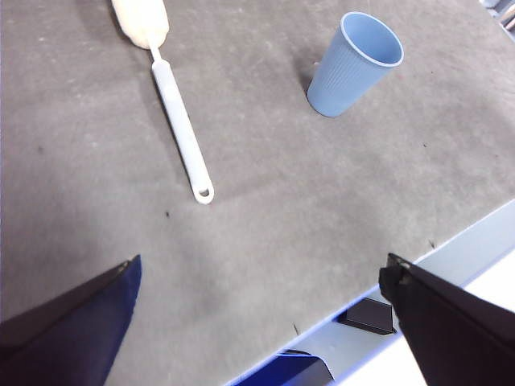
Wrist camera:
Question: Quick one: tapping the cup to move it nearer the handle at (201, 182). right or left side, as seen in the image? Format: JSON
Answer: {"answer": "right"}

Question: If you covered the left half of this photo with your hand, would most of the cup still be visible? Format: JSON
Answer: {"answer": "yes"}

